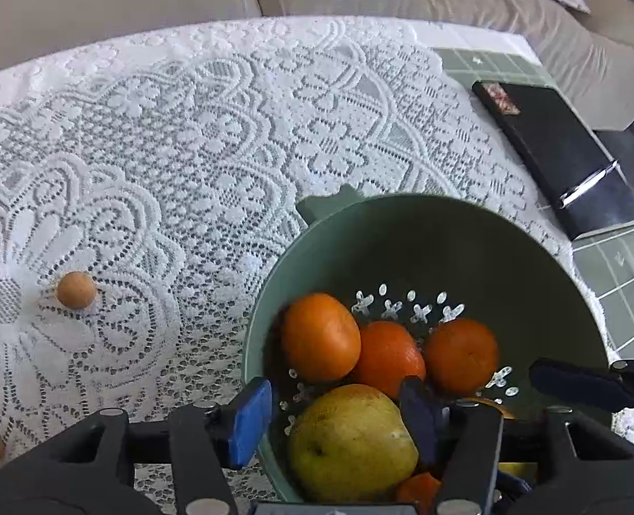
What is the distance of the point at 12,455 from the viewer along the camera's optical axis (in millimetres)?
189

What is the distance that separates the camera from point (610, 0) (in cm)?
72.9

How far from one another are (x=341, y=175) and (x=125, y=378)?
216 millimetres

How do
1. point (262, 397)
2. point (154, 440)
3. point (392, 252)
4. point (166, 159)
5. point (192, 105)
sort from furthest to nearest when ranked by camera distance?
1. point (192, 105)
2. point (166, 159)
3. point (392, 252)
4. point (262, 397)
5. point (154, 440)

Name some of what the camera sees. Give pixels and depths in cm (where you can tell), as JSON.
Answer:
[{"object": "yellow-green pear", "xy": [350, 443], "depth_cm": 17.4}, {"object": "lace-covered table", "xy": [161, 131]}, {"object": "black notebook", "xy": [550, 143], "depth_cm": 39.3}, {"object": "green colander", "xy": [447, 240], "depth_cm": 24.7}]

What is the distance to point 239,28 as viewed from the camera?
0.419 metres

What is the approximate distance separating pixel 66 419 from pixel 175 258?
12.6cm

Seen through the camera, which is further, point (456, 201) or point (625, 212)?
point (625, 212)

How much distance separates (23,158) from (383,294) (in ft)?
1.026

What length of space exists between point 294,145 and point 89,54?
25.5cm

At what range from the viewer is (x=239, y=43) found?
403 millimetres

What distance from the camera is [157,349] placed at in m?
0.241

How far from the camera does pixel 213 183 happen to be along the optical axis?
308 millimetres

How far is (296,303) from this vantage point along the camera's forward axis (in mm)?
215

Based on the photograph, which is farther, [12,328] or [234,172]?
[234,172]

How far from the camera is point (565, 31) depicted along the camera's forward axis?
26.22 inches

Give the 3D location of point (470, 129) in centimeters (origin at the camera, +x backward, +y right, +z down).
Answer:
(-39.3, 15.0, -12.9)

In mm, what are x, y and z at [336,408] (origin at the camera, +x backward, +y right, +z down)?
(-186, 8, 68)
